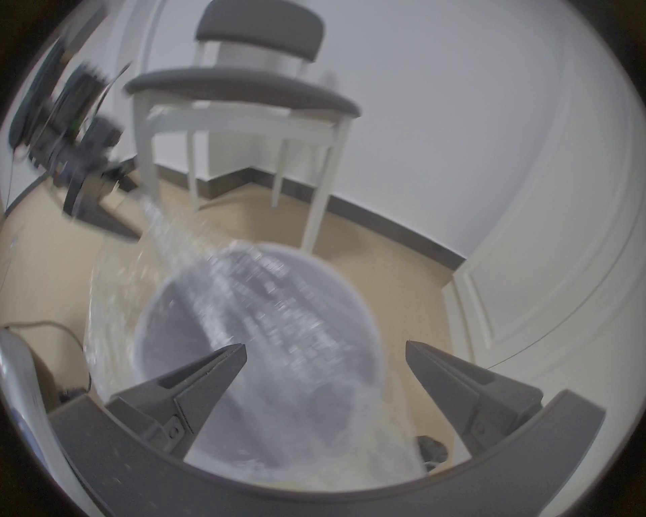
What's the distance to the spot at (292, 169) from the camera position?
Approximately 764 mm.

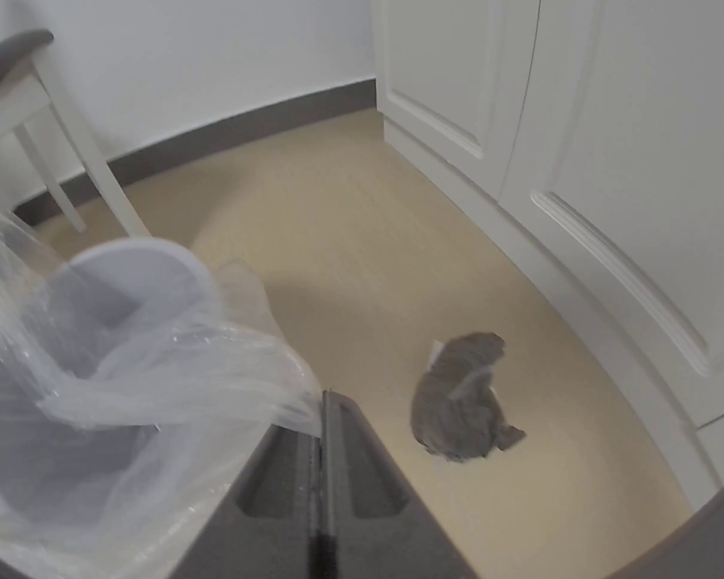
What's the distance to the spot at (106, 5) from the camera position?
Approximately 338 mm.

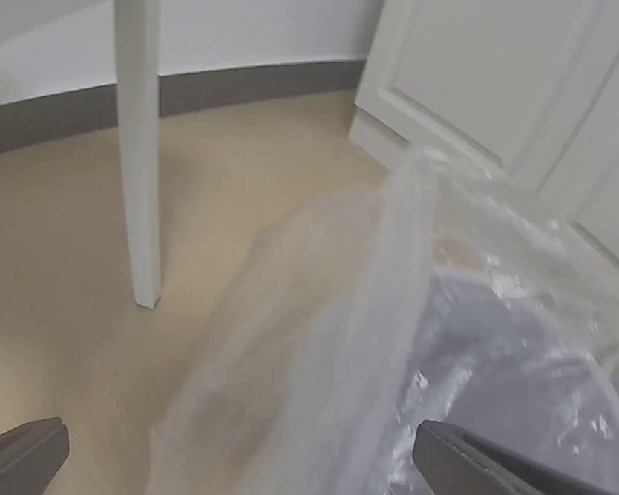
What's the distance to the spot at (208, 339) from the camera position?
Approximately 428 mm.

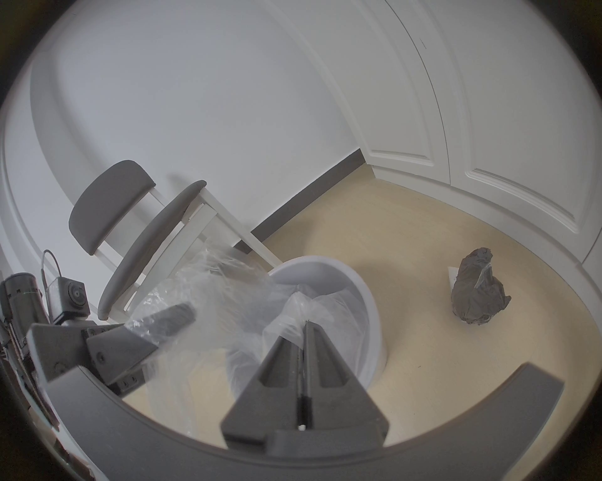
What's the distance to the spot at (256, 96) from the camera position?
Approximately 557 mm.

